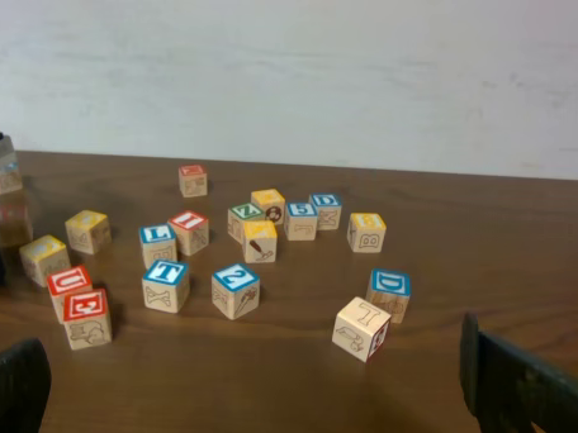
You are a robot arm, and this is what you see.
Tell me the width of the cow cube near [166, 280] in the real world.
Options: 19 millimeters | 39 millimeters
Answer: 39 millimeters
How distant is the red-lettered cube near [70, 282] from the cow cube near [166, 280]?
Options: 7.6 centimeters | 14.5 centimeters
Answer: 7.6 centimeters
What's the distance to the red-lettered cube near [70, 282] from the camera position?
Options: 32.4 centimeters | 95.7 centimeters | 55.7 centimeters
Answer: 32.4 centimeters
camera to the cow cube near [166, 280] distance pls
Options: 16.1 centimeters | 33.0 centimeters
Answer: 33.0 centimeters
